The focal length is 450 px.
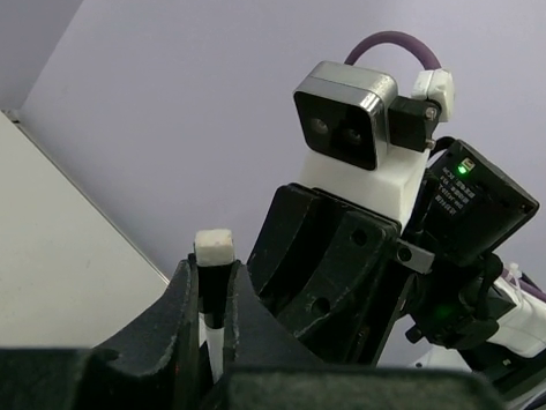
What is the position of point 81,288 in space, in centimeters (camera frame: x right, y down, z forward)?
(-28.4, 12.3, 64.5)

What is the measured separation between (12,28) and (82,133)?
0.711ft

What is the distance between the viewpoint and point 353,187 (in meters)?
0.22

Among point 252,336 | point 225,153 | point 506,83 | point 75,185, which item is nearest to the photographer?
point 252,336

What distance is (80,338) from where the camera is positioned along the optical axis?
0.58 metres

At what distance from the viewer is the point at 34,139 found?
88.1 centimetres

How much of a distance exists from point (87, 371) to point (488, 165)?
0.26 metres

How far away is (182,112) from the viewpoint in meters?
0.81

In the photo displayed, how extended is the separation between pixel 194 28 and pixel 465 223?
654 millimetres

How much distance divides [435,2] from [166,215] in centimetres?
56.8

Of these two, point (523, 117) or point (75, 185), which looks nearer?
point (523, 117)

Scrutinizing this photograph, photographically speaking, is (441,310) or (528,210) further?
(441,310)

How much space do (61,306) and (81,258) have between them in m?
0.11

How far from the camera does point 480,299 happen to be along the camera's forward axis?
0.993ft

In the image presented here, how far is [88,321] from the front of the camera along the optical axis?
609 millimetres

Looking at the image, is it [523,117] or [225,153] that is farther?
[225,153]

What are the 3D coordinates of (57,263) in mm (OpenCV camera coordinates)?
(-321, 88, 646)

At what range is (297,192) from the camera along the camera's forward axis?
8.47 inches

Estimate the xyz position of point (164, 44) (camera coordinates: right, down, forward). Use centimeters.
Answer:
(-19.3, -28.4, 79.4)

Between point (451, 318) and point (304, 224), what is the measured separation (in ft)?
0.51

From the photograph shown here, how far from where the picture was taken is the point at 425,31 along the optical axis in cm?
69.9

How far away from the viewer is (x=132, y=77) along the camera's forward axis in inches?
32.27

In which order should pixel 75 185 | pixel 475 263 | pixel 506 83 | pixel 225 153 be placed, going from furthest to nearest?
pixel 75 185 > pixel 225 153 > pixel 506 83 > pixel 475 263
